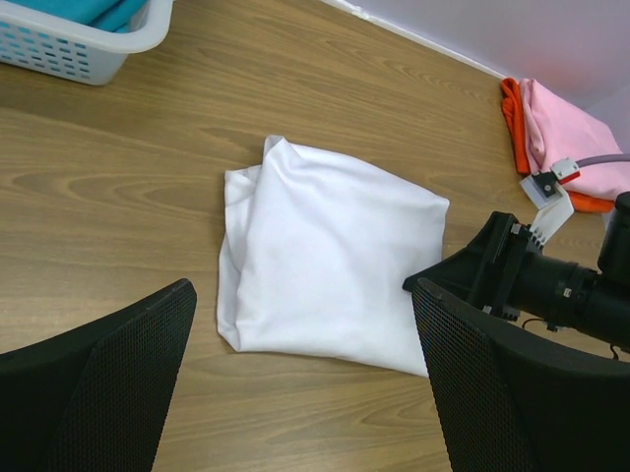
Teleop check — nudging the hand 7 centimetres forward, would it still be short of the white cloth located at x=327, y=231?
yep
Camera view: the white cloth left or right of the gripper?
It's right for the white cloth.
